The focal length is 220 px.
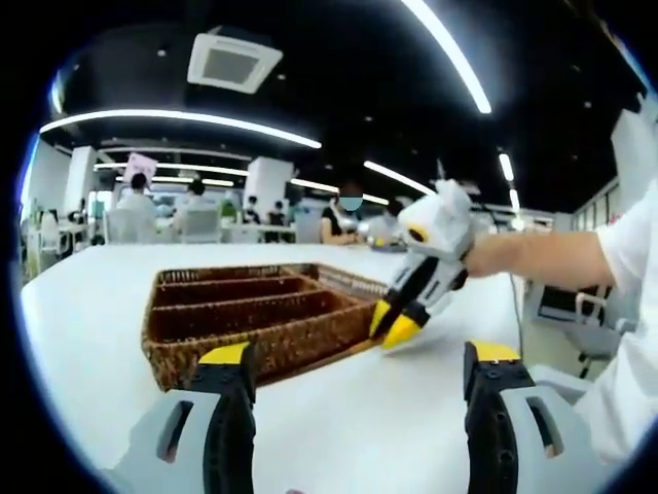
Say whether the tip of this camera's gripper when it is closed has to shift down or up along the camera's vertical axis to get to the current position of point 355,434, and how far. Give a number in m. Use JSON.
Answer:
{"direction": "down", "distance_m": 0.081}

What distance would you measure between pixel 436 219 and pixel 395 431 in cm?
19.7

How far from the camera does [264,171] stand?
3.739 metres

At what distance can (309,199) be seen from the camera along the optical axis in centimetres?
447.3

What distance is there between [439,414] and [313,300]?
0.222 metres

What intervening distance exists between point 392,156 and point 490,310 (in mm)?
4113

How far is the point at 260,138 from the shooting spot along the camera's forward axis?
10.779 feet

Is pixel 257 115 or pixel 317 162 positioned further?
pixel 317 162

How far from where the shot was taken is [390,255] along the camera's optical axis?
1161mm

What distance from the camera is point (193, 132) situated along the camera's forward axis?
260.2cm

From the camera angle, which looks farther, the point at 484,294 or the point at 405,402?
the point at 484,294

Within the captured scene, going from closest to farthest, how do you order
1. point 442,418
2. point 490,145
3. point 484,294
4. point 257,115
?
point 442,418 → point 484,294 → point 257,115 → point 490,145

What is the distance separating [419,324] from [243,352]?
0.619 ft

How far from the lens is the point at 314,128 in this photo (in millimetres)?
3036

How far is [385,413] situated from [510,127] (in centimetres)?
371.4

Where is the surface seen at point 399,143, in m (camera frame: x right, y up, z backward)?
(0.874, 1.937, -3.415)

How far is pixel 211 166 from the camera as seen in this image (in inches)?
142.28

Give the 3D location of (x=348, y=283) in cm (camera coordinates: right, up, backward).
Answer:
(-0.3, -5.8, -42.4)

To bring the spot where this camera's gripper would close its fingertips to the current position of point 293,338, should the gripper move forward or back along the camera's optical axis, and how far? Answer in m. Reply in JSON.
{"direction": "forward", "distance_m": 0.061}

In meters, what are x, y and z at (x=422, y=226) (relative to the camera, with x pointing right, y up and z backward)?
(0.075, 0.028, -0.216)

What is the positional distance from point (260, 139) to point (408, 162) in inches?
115.24

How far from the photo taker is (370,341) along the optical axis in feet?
0.845

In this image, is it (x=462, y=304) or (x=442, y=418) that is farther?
(x=462, y=304)

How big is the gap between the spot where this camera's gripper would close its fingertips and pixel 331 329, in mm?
101

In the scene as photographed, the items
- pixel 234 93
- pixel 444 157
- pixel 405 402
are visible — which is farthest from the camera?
pixel 444 157

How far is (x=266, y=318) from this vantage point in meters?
0.250

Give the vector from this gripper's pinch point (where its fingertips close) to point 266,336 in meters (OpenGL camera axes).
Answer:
(-0.068, -0.019, -0.041)
